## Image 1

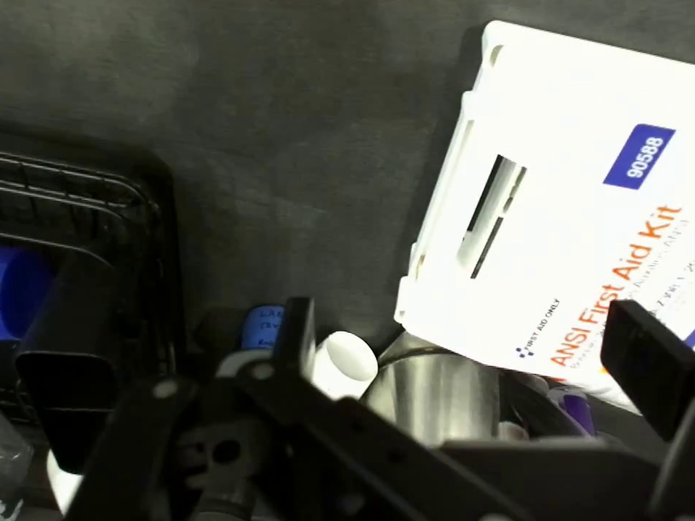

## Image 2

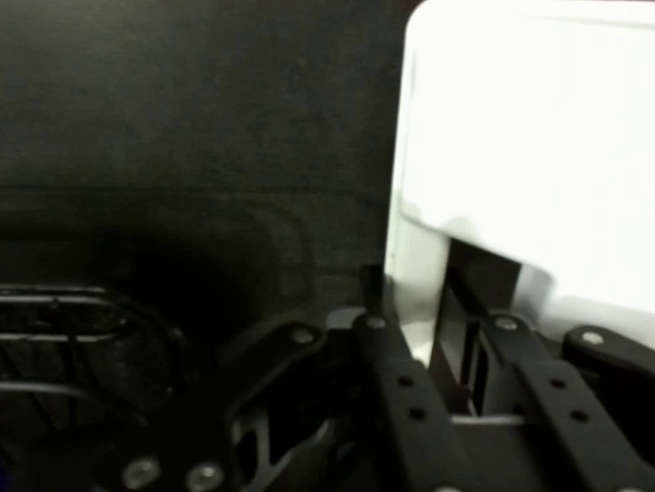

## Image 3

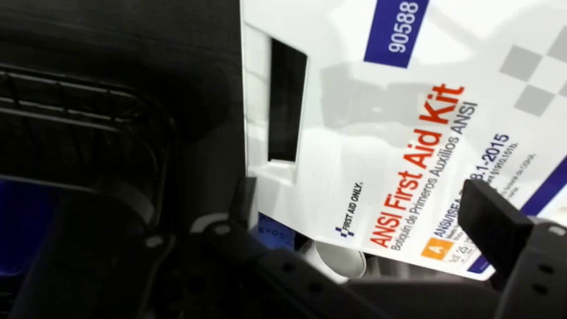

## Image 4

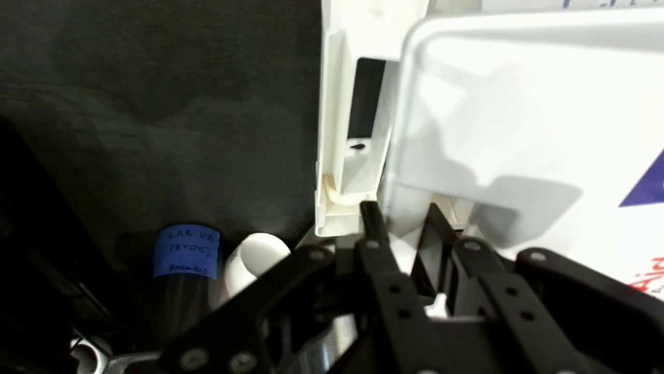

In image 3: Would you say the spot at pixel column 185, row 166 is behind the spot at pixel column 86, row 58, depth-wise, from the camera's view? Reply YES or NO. YES
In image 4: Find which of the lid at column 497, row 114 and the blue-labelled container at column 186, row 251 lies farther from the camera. blue-labelled container
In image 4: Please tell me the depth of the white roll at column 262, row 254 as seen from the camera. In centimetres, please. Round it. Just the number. 37
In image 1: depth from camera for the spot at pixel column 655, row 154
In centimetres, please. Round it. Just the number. 26
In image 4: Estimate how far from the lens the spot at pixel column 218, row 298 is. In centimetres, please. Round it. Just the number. 36
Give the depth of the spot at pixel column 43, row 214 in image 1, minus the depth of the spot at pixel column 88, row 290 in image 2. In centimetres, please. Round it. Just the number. 22
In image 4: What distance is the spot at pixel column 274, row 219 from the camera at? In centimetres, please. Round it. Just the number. 36
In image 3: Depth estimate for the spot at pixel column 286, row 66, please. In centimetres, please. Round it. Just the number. 24
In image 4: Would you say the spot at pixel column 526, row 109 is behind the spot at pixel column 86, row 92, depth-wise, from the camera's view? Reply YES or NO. NO
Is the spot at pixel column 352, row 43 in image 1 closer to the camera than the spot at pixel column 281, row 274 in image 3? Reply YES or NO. NO
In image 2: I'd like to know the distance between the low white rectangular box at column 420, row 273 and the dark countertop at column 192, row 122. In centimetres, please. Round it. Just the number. 9
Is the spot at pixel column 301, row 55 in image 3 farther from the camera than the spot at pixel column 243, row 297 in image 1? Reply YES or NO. NO
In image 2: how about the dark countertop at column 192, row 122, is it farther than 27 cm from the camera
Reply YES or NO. NO
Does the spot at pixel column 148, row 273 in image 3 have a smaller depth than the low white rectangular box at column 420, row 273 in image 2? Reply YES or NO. YES
